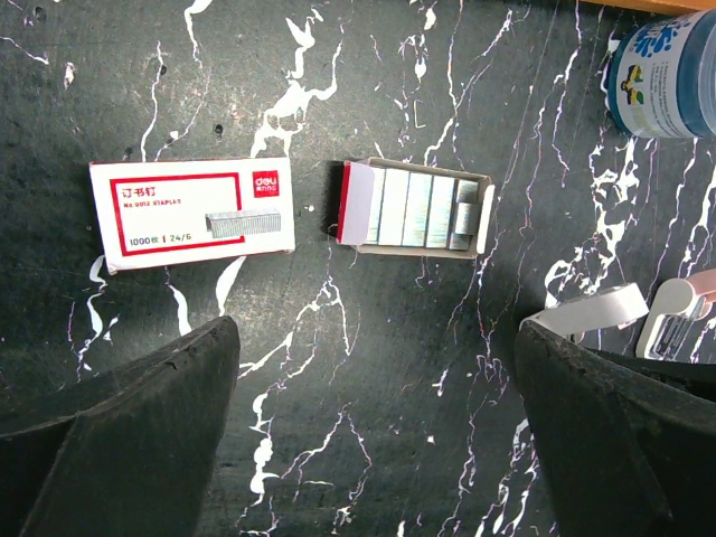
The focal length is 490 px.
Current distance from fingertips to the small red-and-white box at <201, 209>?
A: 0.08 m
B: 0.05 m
A: 0.08 m
